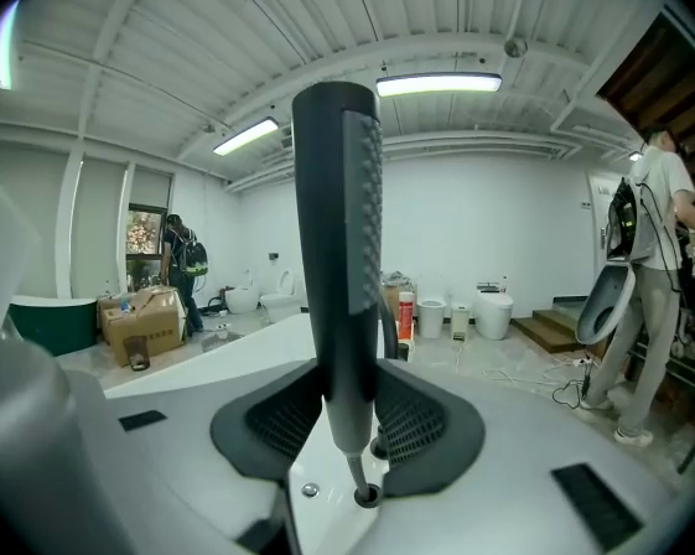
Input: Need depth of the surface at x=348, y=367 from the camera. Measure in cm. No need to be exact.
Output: About 11 centimetres.
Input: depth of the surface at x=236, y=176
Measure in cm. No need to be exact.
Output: 438 centimetres or so.
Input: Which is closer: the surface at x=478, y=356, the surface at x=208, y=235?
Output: The surface at x=478, y=356 sits closer.
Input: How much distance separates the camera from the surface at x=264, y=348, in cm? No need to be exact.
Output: Somewhere near 109 centimetres.
